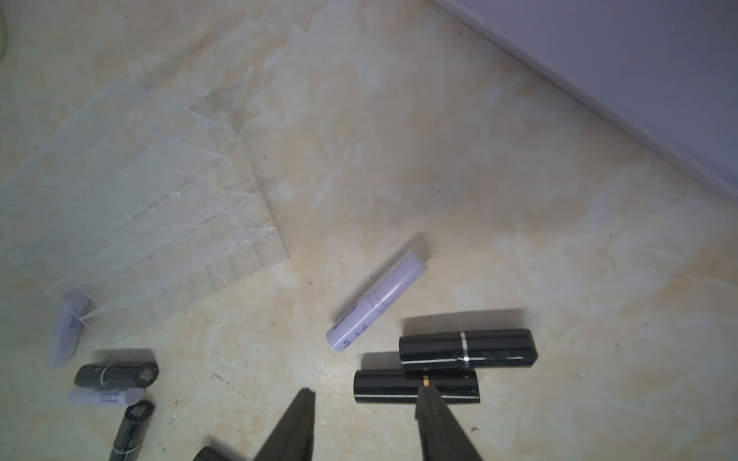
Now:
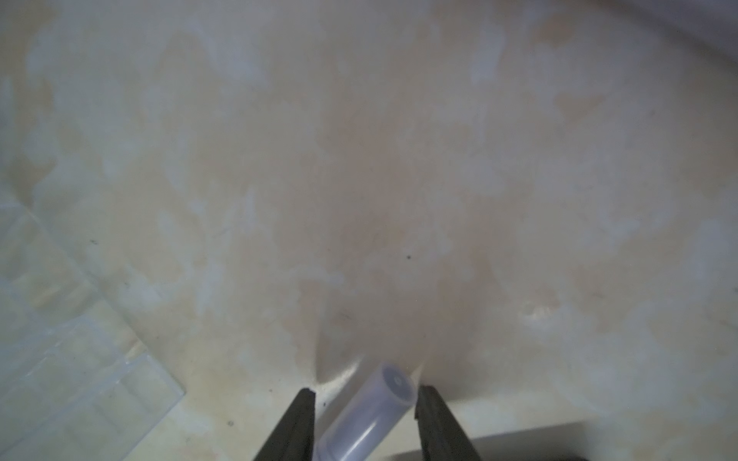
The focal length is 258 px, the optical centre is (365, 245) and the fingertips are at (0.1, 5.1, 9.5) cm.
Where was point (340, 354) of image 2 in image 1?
[388, 245]
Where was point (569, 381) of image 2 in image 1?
[517, 279]
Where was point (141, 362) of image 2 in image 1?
[268, 232]
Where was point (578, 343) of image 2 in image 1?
[524, 256]
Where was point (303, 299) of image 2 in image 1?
[374, 208]
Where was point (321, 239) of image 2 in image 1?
[392, 175]
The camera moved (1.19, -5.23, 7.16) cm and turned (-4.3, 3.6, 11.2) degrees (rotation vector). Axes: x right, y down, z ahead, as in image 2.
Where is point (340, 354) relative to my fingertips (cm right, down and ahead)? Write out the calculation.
In image 1: (388, 245)
Lens distortion: small
Corrected for the turn = (388, 245) rotated by (4.3, -3.6, -11.2) degrees = (370, 223)
Shift in y = 223 − 354 = -131 px
Pixels from centre = 223 − 245 = -22 px
Depth = (focal length × move down − pixels from centre × move ahead) / shift = (258 × (-5.23) − (-22) × 7.16) / (-131) = (-1349.34 − (-157.52)) / (-131) = -1191.82 / (-131) = 9.1 cm
Right of the camera ≈ -0.9 cm
Down from the camera ≈ 3.6 cm
From the fingertips = (right, down, depth) − fingertips = (-0.9, 3.6, 9.1) − (0.1, 5.1, 9.5) = (-1.0, -1.5, -0.4) cm
Between the fingers? maybe
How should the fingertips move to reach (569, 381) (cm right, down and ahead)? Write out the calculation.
In image 1: (517, 279)
Lens distortion: small
Corrected for the turn = (517, 279) rotated by (4.3, -3.6, -11.2) degrees = (497, 231)
Shift in y = 231 − 381 = -150 px
Pixels from centre = 231 − 245 = -14 px
Depth = (focal length × move down − pixels from centre × move ahead) / shift = (258 × (-5.23) − (-14) × 7.16) / (-150) = (-1349.34 − (-100.24)) / (-150) = -1249.1 / (-150) = 8.3 cm
Right of the camera ≈ 6.6 cm
Down from the camera ≈ 4.1 cm
From the fingertips = (right, down, depth) − fingertips = (6.6, 4.1, 8.3) − (0.1, 5.1, 9.5) = (6.5, -1.0, -1.2) cm
Between the fingers? no
